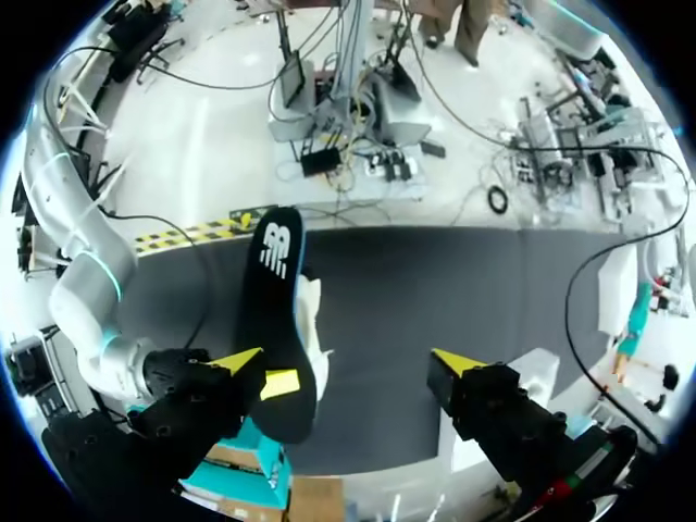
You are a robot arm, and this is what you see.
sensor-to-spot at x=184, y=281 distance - 17.1 inches
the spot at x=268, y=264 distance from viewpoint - 8.6 inches
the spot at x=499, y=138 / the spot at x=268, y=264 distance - 72.8 inches
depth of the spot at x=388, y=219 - 47.1 inches
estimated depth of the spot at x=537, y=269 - 19.7 inches
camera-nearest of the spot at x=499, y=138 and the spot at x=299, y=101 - The spot at x=299, y=101
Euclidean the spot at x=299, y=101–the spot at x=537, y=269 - 44.0 inches
